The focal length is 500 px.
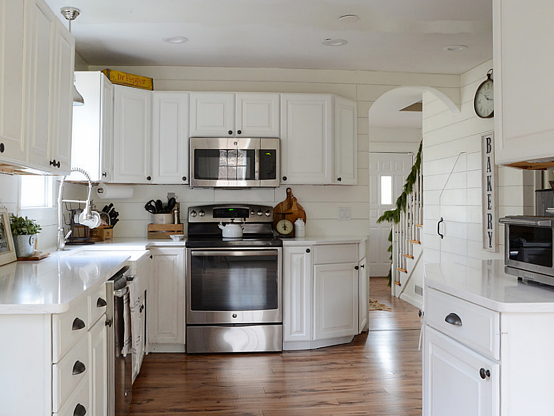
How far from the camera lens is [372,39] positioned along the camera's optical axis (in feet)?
13.1

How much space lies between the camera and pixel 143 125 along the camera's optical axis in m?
4.31

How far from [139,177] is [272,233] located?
1.29m

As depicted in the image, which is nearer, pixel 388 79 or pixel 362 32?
pixel 362 32

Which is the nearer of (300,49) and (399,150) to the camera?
(300,49)

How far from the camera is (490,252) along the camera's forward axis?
4.35 meters

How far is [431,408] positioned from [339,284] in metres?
2.14

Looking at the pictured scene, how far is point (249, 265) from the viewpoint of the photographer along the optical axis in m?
4.12

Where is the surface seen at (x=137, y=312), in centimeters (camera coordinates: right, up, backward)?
(-80, -60, -288)

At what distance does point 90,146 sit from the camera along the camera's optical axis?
3.77 meters

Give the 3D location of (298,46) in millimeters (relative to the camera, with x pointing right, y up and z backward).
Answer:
(175, 1323, -4131)

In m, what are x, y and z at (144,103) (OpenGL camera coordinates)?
(-1.14, 0.90, -4.32)

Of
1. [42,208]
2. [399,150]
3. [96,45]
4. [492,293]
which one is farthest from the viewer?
[399,150]

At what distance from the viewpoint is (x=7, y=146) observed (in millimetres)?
1981

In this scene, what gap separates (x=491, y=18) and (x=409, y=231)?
354cm

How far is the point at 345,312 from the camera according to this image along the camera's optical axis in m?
4.35

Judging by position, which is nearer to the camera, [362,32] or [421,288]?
[362,32]

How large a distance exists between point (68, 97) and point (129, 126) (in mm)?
1437

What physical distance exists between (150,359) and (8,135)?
8.16 ft

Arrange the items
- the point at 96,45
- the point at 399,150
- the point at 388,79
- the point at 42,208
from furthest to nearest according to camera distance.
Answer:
the point at 399,150 → the point at 388,79 → the point at 96,45 → the point at 42,208

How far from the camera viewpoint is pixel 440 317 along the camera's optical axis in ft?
6.98

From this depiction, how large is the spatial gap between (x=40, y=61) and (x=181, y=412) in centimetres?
205

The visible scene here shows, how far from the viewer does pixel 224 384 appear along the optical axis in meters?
3.44
